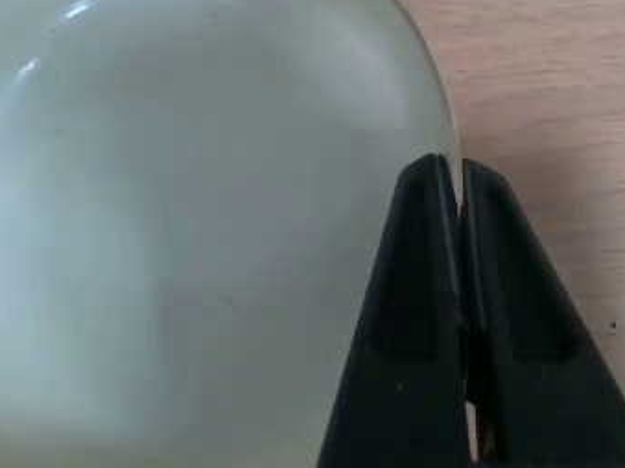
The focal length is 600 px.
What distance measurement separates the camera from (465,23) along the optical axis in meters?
0.139

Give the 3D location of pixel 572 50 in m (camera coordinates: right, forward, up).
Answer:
(0.060, 0.131, 0.043)

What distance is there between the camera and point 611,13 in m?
0.128

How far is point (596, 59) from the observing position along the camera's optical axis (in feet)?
0.424

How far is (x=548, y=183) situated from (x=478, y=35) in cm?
3.9

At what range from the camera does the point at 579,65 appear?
0.131m

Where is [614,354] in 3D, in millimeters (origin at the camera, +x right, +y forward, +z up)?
(67, 128, -27)

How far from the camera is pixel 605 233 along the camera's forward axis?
0.422 feet

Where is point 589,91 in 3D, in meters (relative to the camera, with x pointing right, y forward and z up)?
(0.064, 0.130, 0.033)

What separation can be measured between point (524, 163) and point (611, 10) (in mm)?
41

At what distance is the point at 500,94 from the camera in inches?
5.36

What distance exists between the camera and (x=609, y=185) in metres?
0.129

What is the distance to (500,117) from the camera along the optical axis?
0.447ft

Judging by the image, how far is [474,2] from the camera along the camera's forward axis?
5.45 inches
